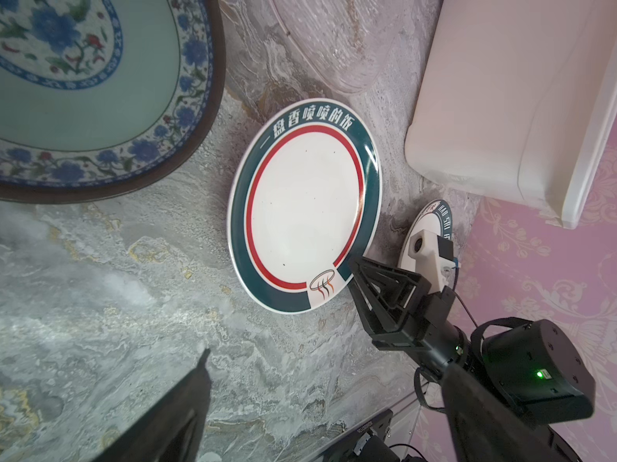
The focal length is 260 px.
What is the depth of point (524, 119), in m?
0.250
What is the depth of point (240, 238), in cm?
19.4
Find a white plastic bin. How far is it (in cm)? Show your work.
Pixel: (530, 64)
Edge pixels: (430, 52), (614, 115)
Size in pixels = sqrt((614 - 430)^2 + (115 - 52)^2) = 194 px
True size: about 19.0 cm
Depth = focal length * true size / size in pixels = 260 * 19.0 / 194 = 25.5 cm
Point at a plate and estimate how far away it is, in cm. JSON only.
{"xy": [304, 205], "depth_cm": 24.3}
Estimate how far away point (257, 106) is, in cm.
19.4
